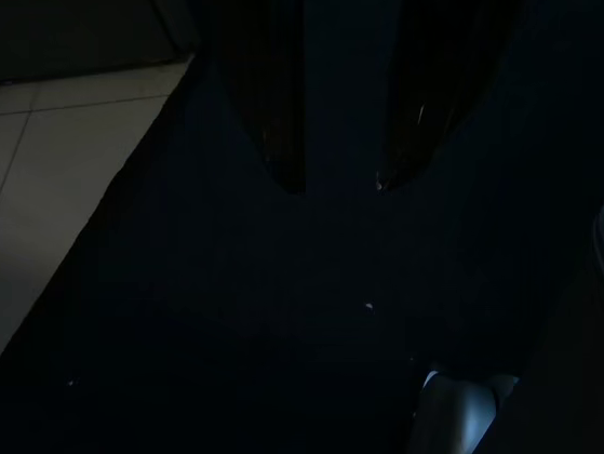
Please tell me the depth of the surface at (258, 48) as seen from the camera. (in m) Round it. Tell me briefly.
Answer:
The camera is separated from the surface at (258, 48) by 0.07 m.
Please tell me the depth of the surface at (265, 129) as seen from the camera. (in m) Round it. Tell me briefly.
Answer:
The camera is separated from the surface at (265, 129) by 0.08 m.
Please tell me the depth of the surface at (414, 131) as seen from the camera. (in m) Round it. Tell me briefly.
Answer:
The camera is separated from the surface at (414, 131) by 0.08 m.
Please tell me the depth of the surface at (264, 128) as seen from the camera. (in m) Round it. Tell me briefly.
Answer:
The camera is separated from the surface at (264, 128) by 0.08 m.
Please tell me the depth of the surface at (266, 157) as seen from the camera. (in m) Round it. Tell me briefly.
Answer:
The camera is separated from the surface at (266, 157) by 0.09 m.
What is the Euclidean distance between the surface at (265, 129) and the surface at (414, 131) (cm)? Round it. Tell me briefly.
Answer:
The Euclidean distance from the surface at (265, 129) to the surface at (414, 131) measures 3 cm.
